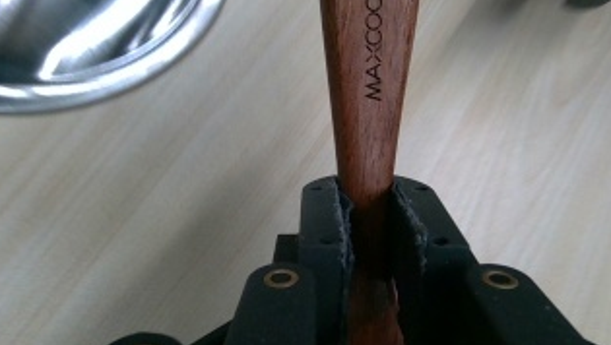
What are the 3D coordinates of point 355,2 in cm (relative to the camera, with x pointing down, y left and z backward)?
(-3.2, -1.0, -8.0)

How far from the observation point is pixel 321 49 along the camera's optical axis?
173mm

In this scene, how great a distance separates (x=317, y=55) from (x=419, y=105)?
0.156 ft

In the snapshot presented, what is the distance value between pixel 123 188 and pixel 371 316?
0.096m

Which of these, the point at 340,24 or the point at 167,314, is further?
the point at 167,314

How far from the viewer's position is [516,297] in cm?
6.4

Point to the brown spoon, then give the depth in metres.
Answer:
(369,70), 0.085 metres

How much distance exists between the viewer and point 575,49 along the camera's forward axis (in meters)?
0.200

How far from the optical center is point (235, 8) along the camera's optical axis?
0.560 ft

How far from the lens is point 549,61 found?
195 millimetres

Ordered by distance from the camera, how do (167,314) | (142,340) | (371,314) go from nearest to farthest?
(142,340) < (371,314) < (167,314)

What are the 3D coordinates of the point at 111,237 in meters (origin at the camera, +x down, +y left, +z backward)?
(0.021, 0.063, -0.140)

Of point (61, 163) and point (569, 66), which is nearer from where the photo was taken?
point (61, 163)

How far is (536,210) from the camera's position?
173mm

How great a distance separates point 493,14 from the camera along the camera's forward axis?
7.71 inches

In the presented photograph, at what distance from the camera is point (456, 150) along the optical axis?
0.173 meters

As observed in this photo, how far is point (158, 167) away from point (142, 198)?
1.2 cm

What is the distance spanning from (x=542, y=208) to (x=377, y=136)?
122 mm
